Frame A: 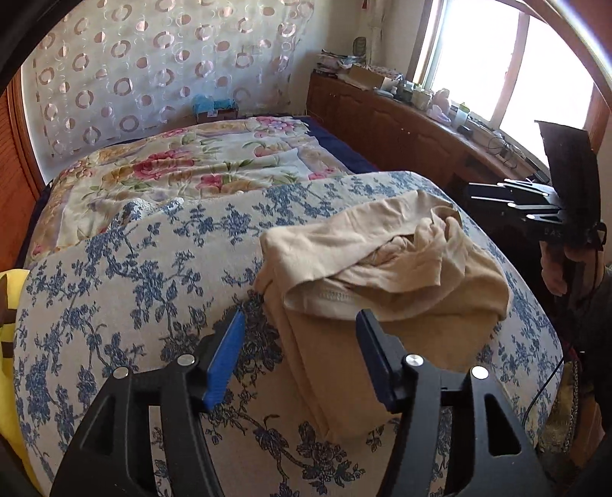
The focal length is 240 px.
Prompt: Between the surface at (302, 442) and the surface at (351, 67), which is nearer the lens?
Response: The surface at (302, 442) is nearer the lens.

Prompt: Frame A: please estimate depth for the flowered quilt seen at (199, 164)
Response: It's about 79.1 centimeters away.

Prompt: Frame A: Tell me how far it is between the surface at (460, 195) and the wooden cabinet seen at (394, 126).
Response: The distance is about 60.7 centimeters.

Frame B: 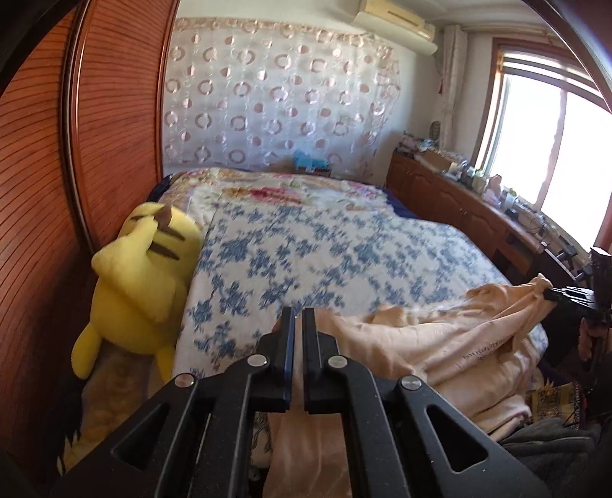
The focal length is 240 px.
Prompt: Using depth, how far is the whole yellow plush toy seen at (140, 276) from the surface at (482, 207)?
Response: I'd say 181.6 centimeters.

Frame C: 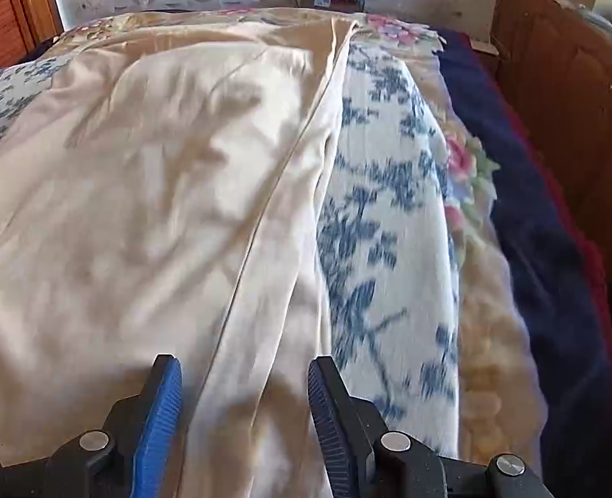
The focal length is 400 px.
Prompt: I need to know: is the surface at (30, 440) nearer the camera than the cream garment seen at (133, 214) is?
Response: Yes.

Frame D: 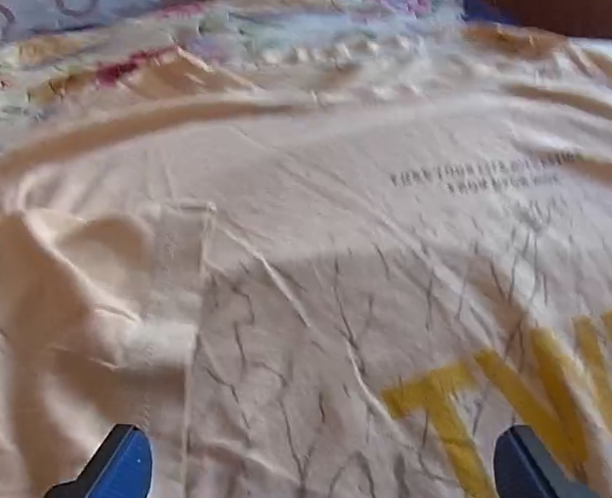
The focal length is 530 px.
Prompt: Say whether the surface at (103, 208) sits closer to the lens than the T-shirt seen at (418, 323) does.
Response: No.

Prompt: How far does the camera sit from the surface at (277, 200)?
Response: I'd say 21.2 centimeters.

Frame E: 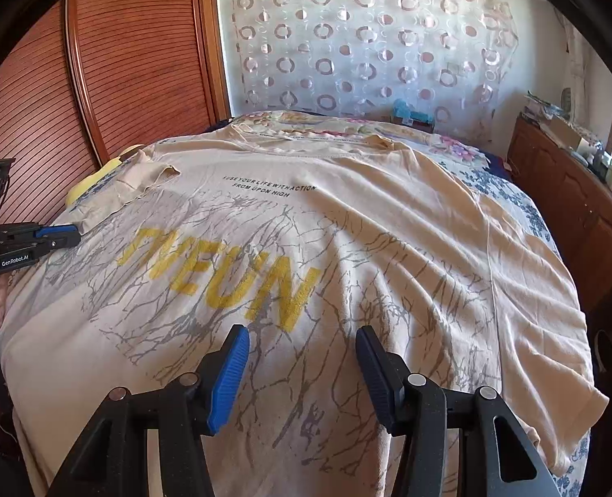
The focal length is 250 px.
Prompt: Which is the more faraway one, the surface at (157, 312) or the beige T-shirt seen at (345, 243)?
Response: The beige T-shirt seen at (345, 243), by depth.

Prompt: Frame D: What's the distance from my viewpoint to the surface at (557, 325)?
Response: It's 15.9 centimeters away.

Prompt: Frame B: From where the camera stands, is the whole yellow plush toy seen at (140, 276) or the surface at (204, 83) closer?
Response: Should be the whole yellow plush toy seen at (140, 276).

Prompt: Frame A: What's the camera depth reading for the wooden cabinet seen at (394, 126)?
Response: Its depth is about 126.9 centimeters.

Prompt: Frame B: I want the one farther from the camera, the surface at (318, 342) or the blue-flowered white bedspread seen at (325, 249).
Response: The blue-flowered white bedspread seen at (325, 249) is deeper.

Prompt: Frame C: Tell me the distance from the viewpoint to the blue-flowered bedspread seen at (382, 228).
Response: The camera is 18.1 centimeters from the blue-flowered bedspread seen at (382, 228).

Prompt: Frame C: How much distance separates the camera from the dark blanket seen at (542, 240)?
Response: That's 54.9 centimeters.

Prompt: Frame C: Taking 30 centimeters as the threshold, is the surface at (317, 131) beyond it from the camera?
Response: No.

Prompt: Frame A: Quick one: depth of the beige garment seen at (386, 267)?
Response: Depth: 16.1 centimeters.

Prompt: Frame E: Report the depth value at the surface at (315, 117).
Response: That's 128.8 centimeters.

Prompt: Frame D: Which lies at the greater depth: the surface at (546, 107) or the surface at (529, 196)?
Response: The farther one is the surface at (546, 107).

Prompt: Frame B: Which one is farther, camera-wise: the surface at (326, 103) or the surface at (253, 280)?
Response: The surface at (326, 103) is further.

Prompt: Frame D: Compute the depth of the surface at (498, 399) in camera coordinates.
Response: Around 14.3 centimeters.

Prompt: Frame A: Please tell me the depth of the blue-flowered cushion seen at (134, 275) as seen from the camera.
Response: The blue-flowered cushion seen at (134, 275) sits about 18.0 centimeters away.

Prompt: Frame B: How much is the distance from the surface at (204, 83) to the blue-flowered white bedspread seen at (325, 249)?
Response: 197.8 centimeters or so.

